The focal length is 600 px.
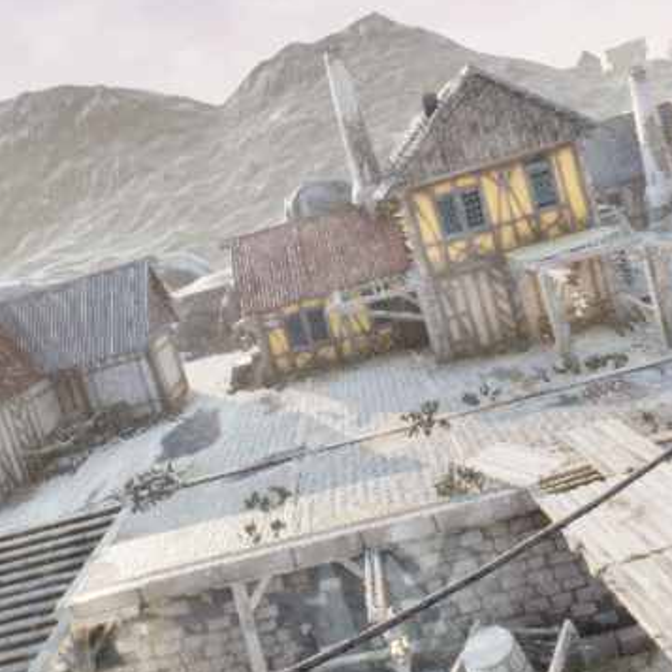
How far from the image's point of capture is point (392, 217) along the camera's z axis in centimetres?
2371

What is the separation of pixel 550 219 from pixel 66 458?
18.5 m

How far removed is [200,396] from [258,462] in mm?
9086

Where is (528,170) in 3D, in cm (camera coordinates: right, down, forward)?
(607, -535, 1899)

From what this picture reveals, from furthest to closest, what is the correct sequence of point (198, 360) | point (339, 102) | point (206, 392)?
1. point (198, 360)
2. point (206, 392)
3. point (339, 102)

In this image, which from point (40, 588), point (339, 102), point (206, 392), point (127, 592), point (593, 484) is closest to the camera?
point (593, 484)

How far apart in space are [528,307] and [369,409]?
6.10 m

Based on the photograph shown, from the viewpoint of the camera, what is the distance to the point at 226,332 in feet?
111

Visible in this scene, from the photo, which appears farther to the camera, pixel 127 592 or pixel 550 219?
pixel 550 219

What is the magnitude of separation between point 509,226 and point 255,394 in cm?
1105

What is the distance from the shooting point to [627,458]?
11.9m

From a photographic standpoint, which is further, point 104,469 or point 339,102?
point 339,102

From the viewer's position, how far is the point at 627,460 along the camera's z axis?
11.8 m

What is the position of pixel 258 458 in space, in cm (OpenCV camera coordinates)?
(-219, 328, 1724)

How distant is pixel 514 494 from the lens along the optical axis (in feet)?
39.8

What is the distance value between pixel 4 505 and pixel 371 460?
11970 mm

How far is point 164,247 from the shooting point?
70.6 m

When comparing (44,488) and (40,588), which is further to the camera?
(44,488)

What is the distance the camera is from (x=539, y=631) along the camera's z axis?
1102 centimetres

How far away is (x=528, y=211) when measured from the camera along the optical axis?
1935 cm

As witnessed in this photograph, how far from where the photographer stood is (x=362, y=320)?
2335 cm

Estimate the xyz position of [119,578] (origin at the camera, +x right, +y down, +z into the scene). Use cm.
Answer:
(-460, 502, 1321)

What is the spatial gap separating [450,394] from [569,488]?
600cm
